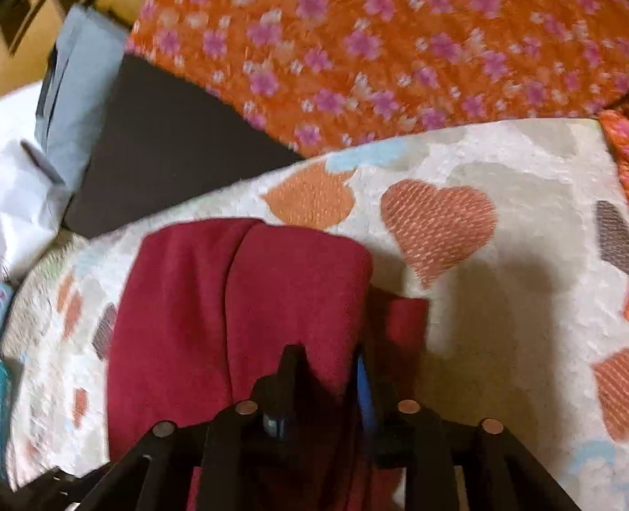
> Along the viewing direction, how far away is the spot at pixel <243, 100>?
The depth of the spot at pixel <243, 100> is 27.4 cm.
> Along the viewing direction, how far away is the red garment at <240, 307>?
The depth of the red garment at <240, 307> is 13.5 cm.
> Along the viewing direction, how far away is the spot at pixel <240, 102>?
The depth of the spot at pixel <240, 102> is 27.6 cm.
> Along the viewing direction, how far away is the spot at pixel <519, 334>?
The depth of the spot at pixel <519, 334> is 12.2 cm.
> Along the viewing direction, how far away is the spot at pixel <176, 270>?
The depth of the spot at pixel <176, 270> is 15.6 cm.
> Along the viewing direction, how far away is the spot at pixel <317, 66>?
The depth of the spot at pixel <317, 66> is 23.6 cm.
